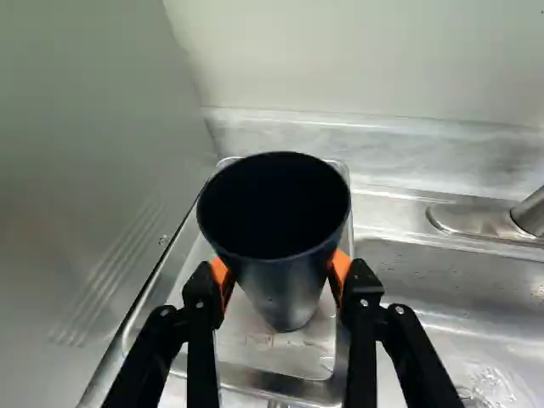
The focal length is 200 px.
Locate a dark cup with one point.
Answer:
(286, 285)

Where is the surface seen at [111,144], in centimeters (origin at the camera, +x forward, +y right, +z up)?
(18.0, -15.0, 6.1)

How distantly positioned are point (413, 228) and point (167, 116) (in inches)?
14.27

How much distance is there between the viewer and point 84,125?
156 millimetres

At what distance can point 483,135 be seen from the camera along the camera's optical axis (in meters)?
0.282

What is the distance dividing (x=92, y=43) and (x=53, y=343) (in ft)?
0.777

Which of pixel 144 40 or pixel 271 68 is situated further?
pixel 271 68

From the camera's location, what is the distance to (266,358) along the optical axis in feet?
0.677

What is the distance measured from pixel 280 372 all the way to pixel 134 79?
316mm

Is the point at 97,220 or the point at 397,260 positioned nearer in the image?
the point at 97,220

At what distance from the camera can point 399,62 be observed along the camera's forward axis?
0.256 meters

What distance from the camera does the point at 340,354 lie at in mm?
199

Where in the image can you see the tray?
(280, 383)

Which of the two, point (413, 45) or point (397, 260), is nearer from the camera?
point (413, 45)

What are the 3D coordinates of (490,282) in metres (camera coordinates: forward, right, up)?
(0.313, 0.335, -0.111)

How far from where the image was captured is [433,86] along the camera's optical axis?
26.8 cm

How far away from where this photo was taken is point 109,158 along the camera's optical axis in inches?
7.05

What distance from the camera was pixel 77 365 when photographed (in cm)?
17.2

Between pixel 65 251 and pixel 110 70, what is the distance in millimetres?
153
